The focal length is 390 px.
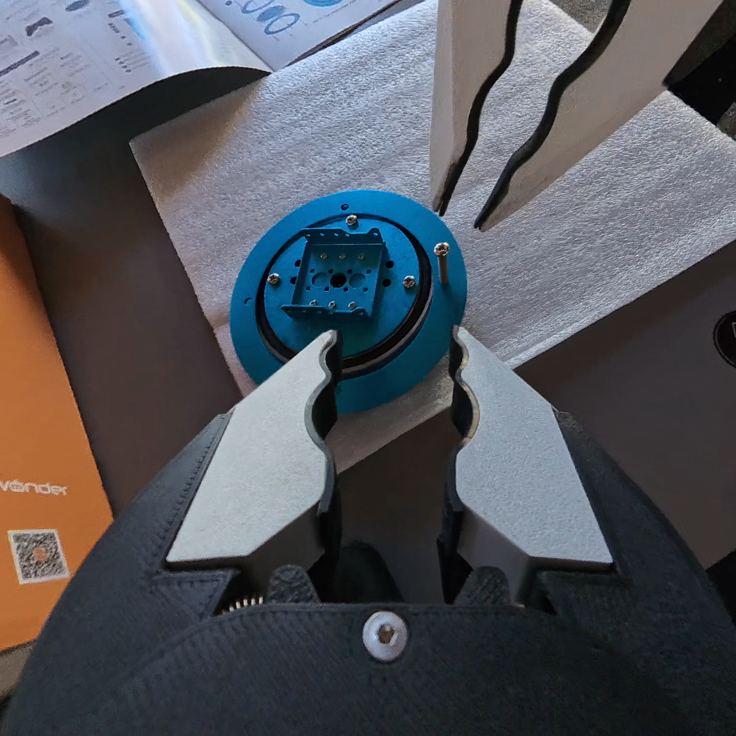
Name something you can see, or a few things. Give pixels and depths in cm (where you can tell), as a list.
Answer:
- long silver screw [443, 262]: 17.2 cm
- square blue bracket [336, 274]: 19.2 cm
- white foam sheet [585, 226]: 20.3 cm
- grey tabletop [684, 430]: 16.4 cm
- round blue metal disc assembly [446, 316]

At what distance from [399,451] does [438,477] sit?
2.2cm

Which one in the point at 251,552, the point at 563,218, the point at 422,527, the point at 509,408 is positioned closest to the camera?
the point at 251,552

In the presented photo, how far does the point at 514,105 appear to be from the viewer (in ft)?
0.788

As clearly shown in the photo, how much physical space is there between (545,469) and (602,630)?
0.095 feet

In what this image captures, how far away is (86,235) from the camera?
0.859 ft

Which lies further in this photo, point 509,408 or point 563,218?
point 563,218

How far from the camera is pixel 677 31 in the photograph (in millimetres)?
90

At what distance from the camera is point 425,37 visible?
0.274 metres

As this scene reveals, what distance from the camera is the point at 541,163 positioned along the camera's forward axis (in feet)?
0.384

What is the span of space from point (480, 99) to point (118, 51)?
280 millimetres

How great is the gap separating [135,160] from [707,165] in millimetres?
358

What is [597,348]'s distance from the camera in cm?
18.3

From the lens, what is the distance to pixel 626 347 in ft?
0.592

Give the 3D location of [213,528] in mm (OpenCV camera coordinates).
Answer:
(-27, 28, 70)

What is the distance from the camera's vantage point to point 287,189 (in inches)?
9.69

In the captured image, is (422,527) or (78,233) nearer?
(422,527)

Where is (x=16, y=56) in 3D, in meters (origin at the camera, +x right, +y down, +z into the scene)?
(-0.236, -0.211, 0.284)
